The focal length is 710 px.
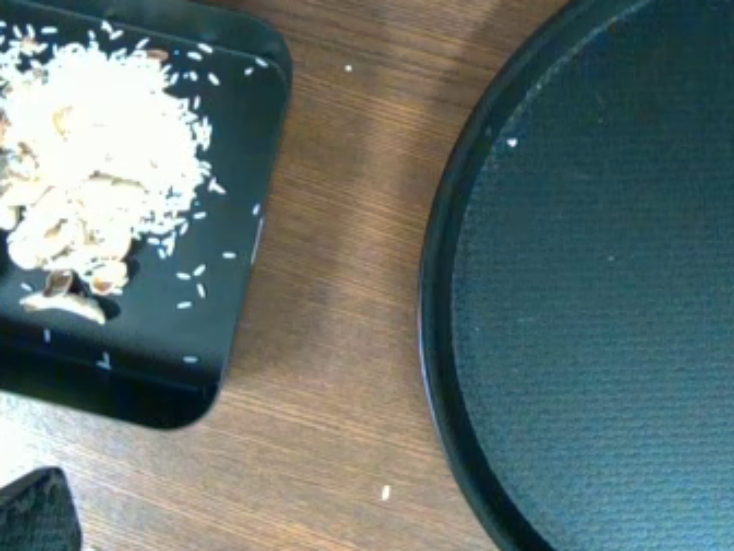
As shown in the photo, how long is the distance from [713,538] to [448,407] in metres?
0.150

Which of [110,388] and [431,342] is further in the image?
[110,388]

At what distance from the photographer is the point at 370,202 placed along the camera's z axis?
13.80 inches

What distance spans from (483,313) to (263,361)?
0.368 feet

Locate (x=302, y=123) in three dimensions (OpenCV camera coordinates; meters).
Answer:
(-0.031, -0.075, 0.351)

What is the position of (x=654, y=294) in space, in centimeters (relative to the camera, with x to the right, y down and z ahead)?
(14.2, 0.9, 33.9)

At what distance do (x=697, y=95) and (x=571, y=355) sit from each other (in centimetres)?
14.1

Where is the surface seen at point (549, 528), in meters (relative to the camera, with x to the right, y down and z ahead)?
(0.092, 0.126, 0.351)

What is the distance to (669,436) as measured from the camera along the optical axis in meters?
0.342

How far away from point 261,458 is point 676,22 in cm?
29.6

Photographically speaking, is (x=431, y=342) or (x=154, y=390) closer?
(x=431, y=342)

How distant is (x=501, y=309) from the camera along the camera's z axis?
13.62 inches

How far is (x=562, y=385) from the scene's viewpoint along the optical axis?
34.6 centimetres

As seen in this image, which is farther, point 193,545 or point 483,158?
point 193,545

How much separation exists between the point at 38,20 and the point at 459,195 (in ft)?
0.735

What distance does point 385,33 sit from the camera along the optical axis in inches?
13.56

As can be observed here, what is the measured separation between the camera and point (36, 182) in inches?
14.16

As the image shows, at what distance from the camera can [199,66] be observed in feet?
1.153

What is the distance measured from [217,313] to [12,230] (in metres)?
0.110

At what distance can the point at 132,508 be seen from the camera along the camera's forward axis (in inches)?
14.66

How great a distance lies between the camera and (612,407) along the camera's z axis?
0.344 m
